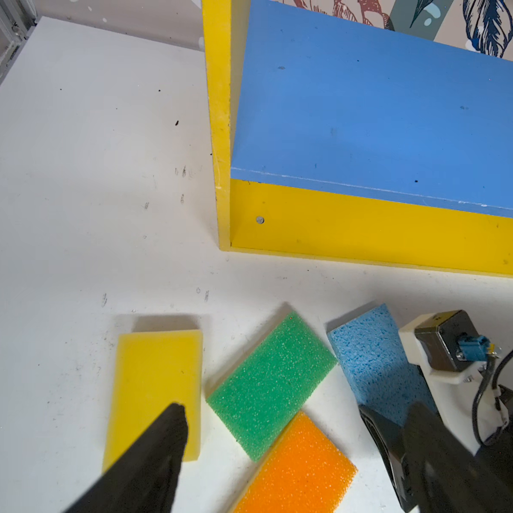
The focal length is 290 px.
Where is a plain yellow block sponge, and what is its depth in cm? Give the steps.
Pixel: (155, 377)
Endpoints: (112, 399), (201, 401)
Size in pixels = sqrt((201 - 112)^2 + (401 - 399)^2) = 89 px
Physical size: about 7.1 cm
Distance from the camera = focal length * physical size / size in pixels = 290 * 7.1 / 89 = 23.1 cm
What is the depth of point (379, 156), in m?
0.241
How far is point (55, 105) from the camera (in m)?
0.364
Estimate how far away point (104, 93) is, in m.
0.385
